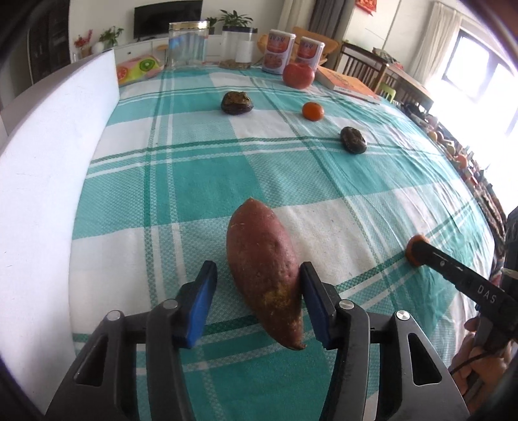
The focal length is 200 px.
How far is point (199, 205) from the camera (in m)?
0.155
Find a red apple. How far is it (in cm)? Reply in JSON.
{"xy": [297, 75], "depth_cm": 33.6}
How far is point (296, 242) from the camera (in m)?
0.152
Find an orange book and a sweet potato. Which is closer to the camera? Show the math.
Orange book: pixel (348, 85), depth ~ 43.4 cm
Sweet potato: pixel (263, 263), depth ~ 10.3 cm
Compare the depths: 10.3 < 43.4
Answer: sweet potato
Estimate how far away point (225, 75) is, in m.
0.345
